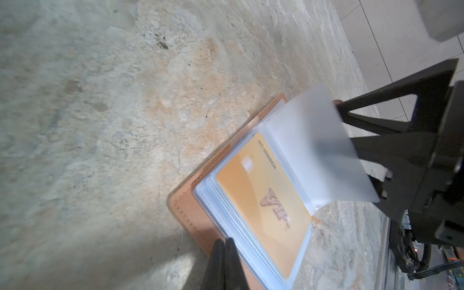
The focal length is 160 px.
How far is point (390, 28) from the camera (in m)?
0.456
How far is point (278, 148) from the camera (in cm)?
13.5
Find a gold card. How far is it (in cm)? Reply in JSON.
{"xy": [253, 180], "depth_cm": 11.2}
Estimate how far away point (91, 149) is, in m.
0.077
